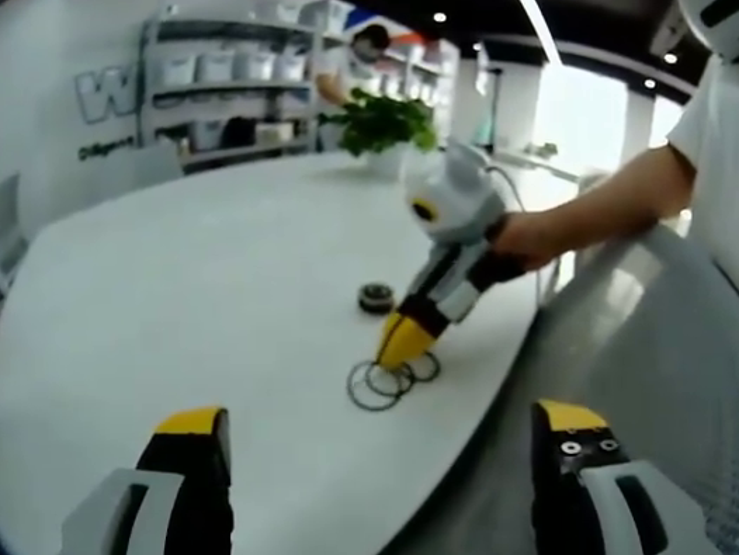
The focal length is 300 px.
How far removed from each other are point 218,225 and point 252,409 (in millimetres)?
436

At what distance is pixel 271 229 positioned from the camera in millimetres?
524

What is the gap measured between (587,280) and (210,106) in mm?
2914

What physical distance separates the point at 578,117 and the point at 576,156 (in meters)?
0.698

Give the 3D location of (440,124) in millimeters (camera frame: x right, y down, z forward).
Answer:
(1162, -2514, 4359)

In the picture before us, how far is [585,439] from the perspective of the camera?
2.68 inches

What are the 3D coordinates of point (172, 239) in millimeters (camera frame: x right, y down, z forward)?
(-373, -69, 473)

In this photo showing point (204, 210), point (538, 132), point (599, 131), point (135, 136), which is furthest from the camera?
point (538, 132)

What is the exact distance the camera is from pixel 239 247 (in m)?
0.456

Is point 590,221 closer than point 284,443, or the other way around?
point 284,443

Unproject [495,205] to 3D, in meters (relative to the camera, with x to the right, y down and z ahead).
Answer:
(0.105, -0.060, 0.229)

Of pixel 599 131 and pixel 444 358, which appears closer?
pixel 444 358

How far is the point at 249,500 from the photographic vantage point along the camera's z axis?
14.6 centimetres

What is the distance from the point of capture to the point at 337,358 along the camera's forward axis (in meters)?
0.272

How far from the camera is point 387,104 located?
82.2 centimetres

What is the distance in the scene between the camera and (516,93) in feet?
13.426

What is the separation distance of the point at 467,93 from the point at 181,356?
18.606 ft

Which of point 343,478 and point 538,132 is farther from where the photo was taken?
point 538,132

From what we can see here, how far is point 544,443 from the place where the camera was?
7.7cm

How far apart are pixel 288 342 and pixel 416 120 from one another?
0.808 m

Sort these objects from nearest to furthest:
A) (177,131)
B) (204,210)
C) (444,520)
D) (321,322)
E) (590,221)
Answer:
(444,520) → (590,221) → (321,322) → (204,210) → (177,131)

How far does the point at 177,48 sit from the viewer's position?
61.67 inches

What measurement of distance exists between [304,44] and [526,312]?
10.411 feet
